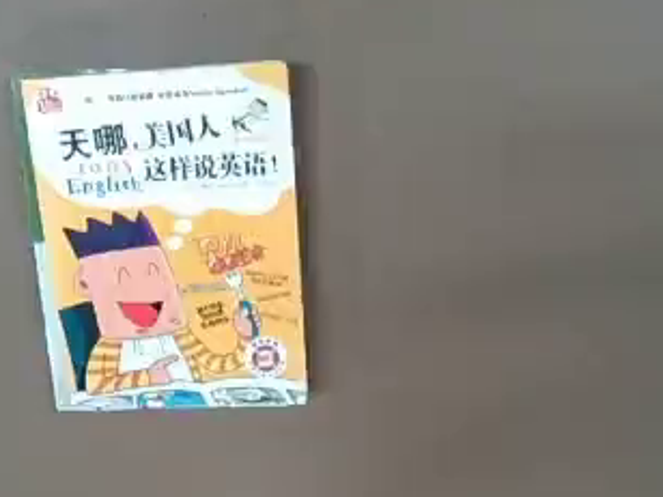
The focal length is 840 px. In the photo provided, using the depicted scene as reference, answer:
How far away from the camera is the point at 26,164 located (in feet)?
1.928

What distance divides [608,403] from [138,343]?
35.0cm

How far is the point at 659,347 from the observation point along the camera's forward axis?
24.17 inches

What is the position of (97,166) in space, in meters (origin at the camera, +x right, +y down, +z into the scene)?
(-0.158, -0.055, 0.567)

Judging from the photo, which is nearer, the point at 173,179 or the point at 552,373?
the point at 173,179

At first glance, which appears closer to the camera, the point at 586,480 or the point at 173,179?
the point at 173,179

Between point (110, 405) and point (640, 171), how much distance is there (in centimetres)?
41.2

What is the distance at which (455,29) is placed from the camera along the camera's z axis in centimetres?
57.0

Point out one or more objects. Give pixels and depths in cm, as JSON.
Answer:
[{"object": "yellow-orange book", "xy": [168, 237], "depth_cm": 57.7}]

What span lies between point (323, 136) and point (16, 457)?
1.130 ft

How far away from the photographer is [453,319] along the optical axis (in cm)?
61.0

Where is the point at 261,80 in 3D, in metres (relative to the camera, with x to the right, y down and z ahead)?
(-0.046, -0.108, 0.553)

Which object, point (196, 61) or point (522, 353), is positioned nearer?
point (196, 61)

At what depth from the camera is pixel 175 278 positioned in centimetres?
58.4

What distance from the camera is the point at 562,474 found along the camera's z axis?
63.5 centimetres

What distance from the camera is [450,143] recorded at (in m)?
0.585

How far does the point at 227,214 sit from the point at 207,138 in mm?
52

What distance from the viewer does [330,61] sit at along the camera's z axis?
57.4 centimetres
